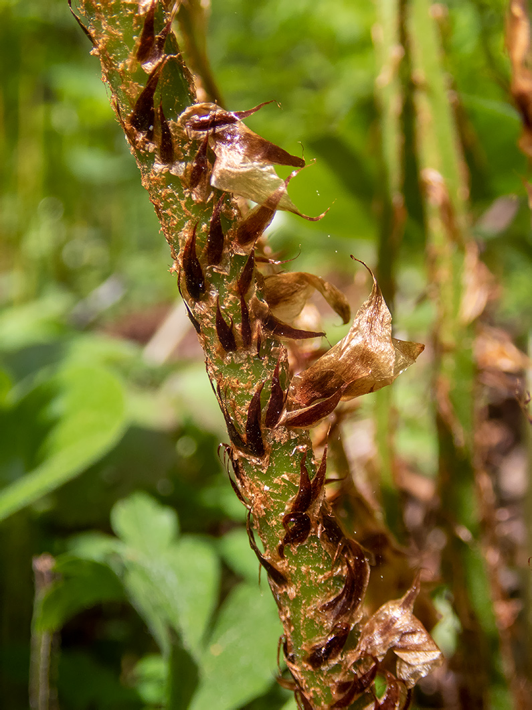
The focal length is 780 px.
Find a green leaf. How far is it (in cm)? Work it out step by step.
Position in the image: (166, 571)
Edges: (134, 494), (199, 653)
Apparent size = sqrt((199 - 134)**2 + (653 - 494)**2) = 172 px
True size ~ 3.4 cm
Distance from the camera = focal length * true size / apparent size = 780 * 3.4 / 172 = 15.4 cm
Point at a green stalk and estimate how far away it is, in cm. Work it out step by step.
Position in the image: (245, 373)
Edges: (116, 0), (364, 706)
Apparent size = sqrt((364 - 116)**2 + (706 - 0)**2) = 748 px
True size ~ 7.0 cm
Distance from the camera = focal length * true size / apparent size = 780 * 7.0 / 748 = 7.3 cm
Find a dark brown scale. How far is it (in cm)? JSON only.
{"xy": [223, 118], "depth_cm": 6.9}
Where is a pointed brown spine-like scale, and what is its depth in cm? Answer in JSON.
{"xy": [193, 268], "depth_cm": 7.1}
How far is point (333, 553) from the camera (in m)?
0.07
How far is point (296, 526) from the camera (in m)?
0.07
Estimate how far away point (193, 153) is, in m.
0.07
